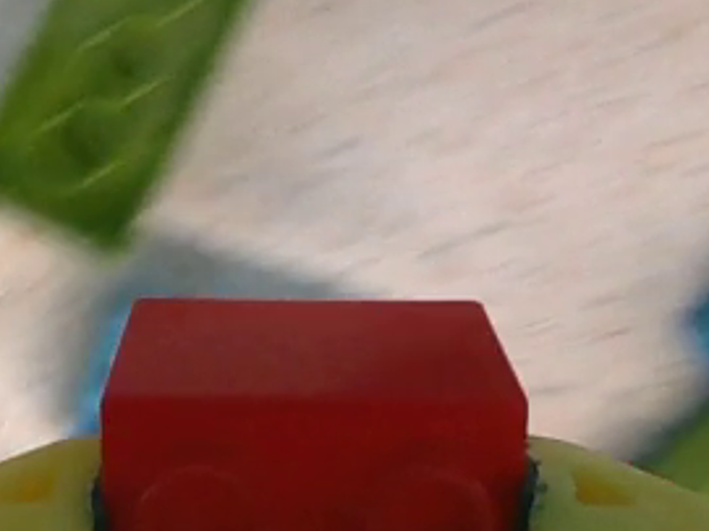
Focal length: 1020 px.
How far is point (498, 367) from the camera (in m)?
0.083
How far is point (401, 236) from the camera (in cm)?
20.8
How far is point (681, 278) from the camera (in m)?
0.224
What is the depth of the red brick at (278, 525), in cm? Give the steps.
Physical size ~ 3.2 cm
Edge pixels: (100, 525), (521, 525)
Size in pixels = 521 - 100 = 421 px
Distance from the camera = focal length * physical size / size in pixels = 1020 * 3.2 / 421 = 7.8 cm
